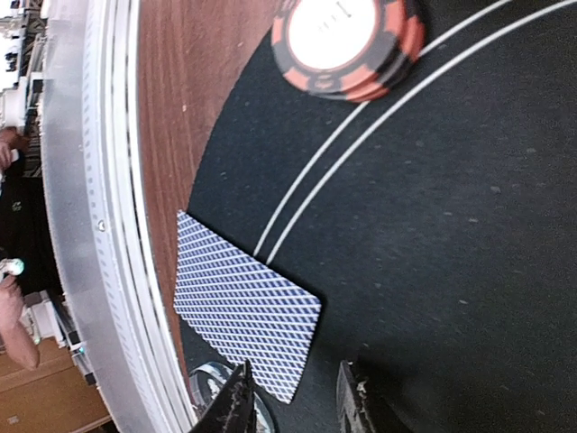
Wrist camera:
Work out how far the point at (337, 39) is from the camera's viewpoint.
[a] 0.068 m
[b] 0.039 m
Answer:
a
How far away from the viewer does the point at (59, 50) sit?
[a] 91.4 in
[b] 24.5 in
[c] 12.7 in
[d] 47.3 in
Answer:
c
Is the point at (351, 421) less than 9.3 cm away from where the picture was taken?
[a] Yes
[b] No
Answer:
a
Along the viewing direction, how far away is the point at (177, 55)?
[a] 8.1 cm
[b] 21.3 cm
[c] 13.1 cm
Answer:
c
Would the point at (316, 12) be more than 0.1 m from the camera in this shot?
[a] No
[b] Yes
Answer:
a
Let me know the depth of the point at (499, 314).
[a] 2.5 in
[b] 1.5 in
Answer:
a
